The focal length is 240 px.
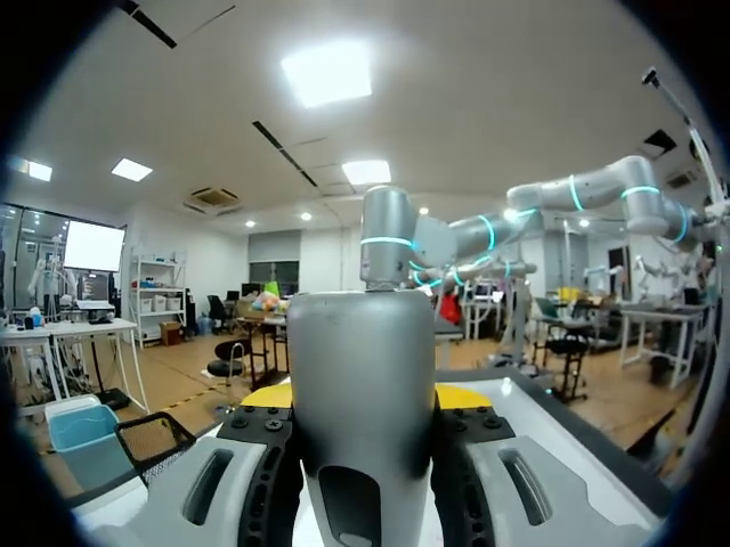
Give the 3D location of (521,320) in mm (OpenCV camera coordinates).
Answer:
(1380, 352, 1885)

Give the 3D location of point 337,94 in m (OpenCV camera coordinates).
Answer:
(-0.278, -1.552, 1.529)

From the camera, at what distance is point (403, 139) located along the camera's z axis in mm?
2333

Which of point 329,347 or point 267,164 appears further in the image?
point 267,164

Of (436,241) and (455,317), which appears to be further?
(455,317)

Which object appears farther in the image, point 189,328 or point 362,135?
point 189,328

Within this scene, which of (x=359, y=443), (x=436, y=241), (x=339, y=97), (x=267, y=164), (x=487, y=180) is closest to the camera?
(x=359, y=443)

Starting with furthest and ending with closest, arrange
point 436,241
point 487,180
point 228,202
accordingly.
point 228,202
point 487,180
point 436,241

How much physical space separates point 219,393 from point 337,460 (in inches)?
98.29

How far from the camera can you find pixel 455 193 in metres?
3.66

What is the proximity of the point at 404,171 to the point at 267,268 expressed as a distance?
159.27 inches

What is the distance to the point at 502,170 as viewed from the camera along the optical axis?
2743mm

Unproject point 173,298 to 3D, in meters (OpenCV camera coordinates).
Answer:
(-3.819, 0.303, 3.535)

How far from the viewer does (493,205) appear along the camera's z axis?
156.26 inches

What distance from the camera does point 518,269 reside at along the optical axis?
167.3cm

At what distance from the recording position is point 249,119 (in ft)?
5.69

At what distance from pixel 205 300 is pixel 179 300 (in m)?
0.88

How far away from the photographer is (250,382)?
85.84 inches

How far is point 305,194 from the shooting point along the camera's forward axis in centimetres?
374.4

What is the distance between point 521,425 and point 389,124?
2557 millimetres

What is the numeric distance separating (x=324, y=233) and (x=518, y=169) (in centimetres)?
424.0

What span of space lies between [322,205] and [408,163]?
1.92 m

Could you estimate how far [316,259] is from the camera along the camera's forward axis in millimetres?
5466
